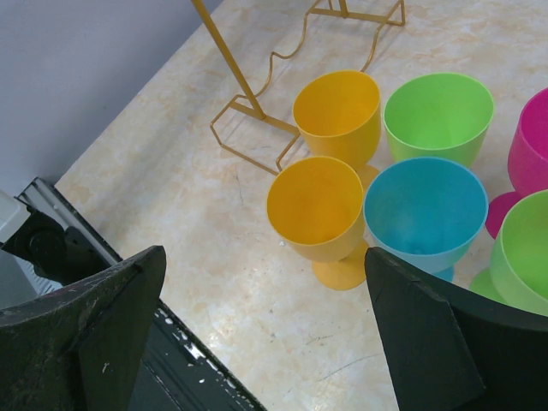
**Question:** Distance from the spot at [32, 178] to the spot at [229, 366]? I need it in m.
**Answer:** About 0.618 m.

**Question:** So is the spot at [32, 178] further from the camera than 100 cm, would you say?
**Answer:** Nope.

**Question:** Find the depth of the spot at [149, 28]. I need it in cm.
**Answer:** About 75.4 cm.

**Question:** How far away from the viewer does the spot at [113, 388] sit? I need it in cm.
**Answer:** About 10.1 cm.

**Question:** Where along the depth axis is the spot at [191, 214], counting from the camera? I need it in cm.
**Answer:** About 52.9 cm.

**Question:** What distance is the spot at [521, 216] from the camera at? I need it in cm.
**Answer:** About 23.3 cm.

